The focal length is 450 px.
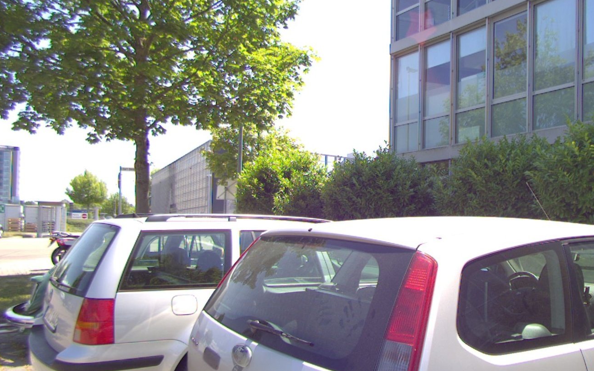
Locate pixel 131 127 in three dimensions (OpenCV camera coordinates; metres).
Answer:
(-3.19, -1.06, 9.44)

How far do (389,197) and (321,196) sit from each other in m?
1.94

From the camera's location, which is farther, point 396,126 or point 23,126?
point 396,126

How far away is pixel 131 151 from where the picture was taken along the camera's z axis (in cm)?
968

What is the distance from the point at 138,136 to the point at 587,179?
825 cm

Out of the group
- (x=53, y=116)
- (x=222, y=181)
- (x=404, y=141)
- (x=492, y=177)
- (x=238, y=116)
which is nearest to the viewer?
(x=492, y=177)

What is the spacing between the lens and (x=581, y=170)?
229 inches

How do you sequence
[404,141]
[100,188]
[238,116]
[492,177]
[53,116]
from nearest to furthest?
[492,177]
[238,116]
[53,116]
[404,141]
[100,188]

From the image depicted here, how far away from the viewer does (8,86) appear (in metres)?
9.75

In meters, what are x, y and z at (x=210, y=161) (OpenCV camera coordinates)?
(-3.60, -0.97, 19.93)

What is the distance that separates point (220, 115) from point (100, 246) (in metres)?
9.18

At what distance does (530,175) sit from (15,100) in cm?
1078

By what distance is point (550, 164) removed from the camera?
6.44 m

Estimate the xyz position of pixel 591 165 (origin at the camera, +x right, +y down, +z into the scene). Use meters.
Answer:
(4.04, -0.28, 5.74)

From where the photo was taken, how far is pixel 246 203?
13.8 meters

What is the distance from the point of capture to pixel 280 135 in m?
20.7

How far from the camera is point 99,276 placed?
291 centimetres

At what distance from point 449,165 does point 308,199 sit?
418 cm

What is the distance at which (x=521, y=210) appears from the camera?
7330mm

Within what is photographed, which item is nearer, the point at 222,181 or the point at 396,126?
the point at 396,126

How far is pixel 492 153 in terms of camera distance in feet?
26.4

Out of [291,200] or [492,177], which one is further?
[291,200]

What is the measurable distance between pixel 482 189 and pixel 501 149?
843 mm
